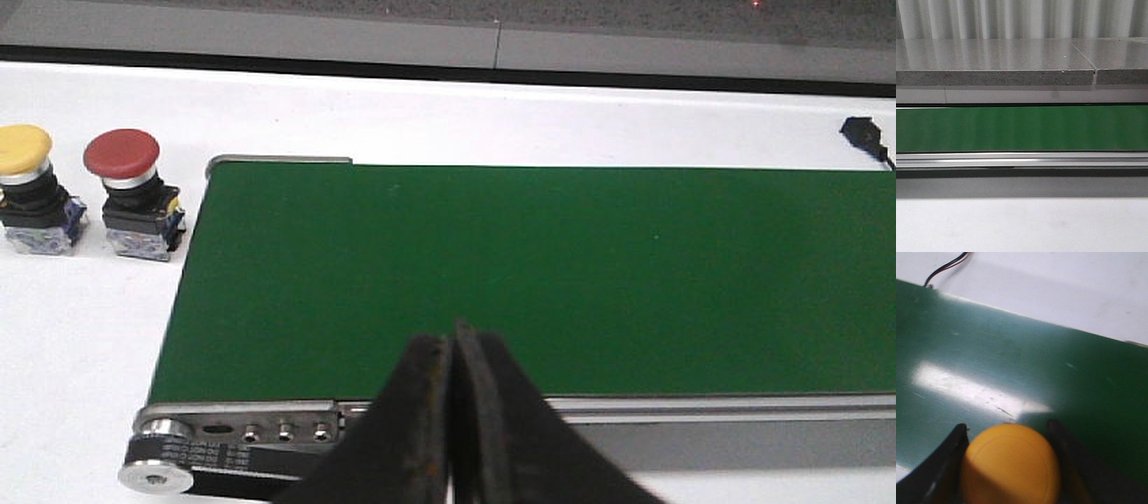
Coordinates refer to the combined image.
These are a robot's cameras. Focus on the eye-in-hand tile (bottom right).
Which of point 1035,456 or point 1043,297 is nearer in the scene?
point 1035,456

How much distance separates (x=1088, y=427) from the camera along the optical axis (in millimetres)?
198

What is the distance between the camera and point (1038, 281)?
0.29 meters

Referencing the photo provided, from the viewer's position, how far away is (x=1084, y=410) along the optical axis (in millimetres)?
200

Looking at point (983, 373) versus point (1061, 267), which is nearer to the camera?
point (983, 373)

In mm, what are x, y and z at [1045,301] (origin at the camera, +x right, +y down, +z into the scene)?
(26, -85, 288)

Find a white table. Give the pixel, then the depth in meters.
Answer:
(1091, 289), 0.287 meters

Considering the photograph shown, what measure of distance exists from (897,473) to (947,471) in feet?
0.78

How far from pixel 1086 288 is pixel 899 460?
250 mm

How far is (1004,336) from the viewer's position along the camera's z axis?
0.21m

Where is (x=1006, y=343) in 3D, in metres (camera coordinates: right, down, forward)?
(-0.013, -0.028, 0.211)

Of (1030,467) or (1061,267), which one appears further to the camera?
(1061,267)

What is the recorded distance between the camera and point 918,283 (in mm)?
302

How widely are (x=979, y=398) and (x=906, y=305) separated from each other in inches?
4.16

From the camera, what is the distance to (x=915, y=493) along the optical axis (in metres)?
0.06

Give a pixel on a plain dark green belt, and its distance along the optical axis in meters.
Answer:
(996,367), 0.209 meters

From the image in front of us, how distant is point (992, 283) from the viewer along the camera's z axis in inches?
11.65

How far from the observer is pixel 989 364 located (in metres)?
0.21

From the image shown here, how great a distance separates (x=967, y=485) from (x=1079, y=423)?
0.419 ft

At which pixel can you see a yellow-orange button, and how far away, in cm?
(1010, 464), 9.0 cm
